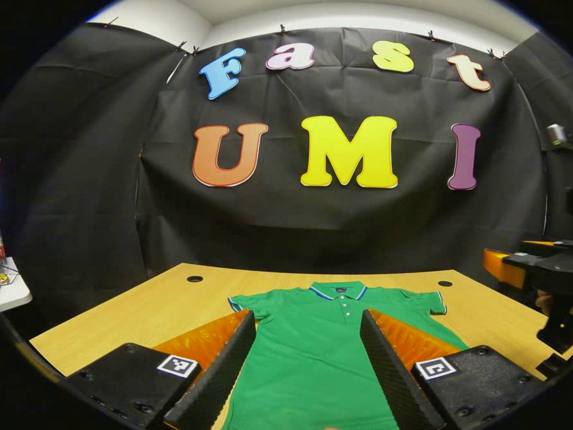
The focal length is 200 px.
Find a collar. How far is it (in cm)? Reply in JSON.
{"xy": [354, 289], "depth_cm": 55.2}
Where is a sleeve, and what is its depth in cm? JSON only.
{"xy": [429, 302], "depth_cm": 42.9}
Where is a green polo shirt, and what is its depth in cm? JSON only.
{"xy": [311, 377], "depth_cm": 23.9}
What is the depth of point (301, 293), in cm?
53.6
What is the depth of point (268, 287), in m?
0.578
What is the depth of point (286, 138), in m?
0.710
